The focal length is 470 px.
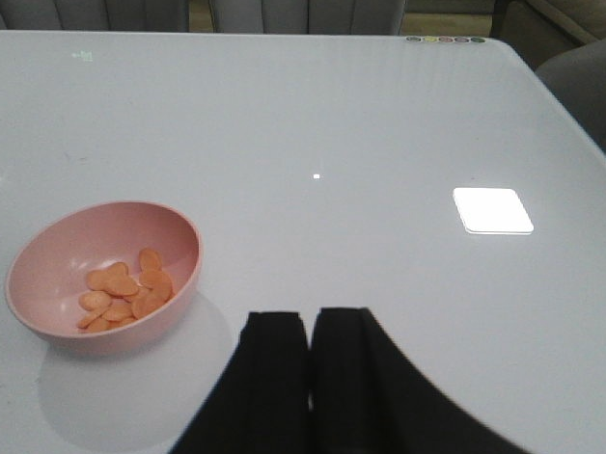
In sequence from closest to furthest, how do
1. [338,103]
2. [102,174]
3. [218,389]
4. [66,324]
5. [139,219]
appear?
[218,389] → [66,324] → [139,219] → [102,174] → [338,103]

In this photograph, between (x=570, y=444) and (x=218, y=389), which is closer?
(x=218, y=389)

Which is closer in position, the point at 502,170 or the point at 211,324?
the point at 211,324

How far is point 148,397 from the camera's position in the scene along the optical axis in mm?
327

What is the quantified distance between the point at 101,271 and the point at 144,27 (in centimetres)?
105.4

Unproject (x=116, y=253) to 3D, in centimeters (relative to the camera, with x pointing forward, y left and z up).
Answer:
(38.6, 15.1, -2.2)

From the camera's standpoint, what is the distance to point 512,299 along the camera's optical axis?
403 millimetres

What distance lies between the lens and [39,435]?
0.306 m

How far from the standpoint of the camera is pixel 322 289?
401 mm

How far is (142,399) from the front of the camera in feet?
1.068

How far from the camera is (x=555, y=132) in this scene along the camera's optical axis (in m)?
0.607

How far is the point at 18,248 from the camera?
428mm

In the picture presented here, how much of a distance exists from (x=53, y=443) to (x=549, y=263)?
41.5 centimetres

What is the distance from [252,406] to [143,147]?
0.526m

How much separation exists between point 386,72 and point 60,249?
0.547m

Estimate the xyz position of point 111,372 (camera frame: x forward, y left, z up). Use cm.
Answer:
(34.0, 13.6, -10.3)

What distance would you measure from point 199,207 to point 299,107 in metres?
0.239

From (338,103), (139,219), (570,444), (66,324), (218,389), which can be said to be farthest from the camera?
(338,103)

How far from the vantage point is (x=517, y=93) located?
686 millimetres

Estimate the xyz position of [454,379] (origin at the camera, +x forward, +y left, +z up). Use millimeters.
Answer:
(345, -108, -109)

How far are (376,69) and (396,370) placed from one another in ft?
2.334

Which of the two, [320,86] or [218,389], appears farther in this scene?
[320,86]

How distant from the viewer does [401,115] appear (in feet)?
2.072
